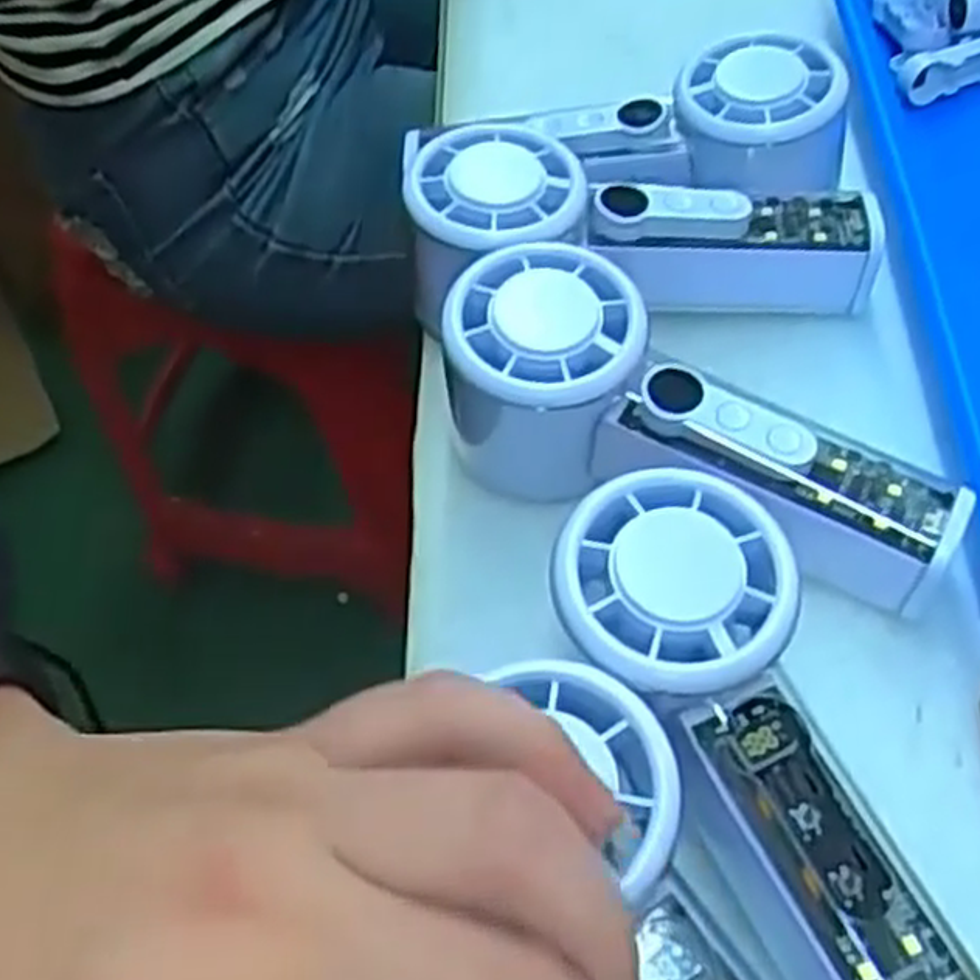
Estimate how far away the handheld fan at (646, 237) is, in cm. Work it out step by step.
Edge pixels: (414, 234), (877, 209)
Actual span ≈ 15.3 cm
Span in pixels = √((877 - 414)² + (234 - 209)²) = 464 px
Focal length ≈ 1170 px
Depth = focal length × actual span / span in pixels = 1170 × 15.3 / 464 = 38.6 cm
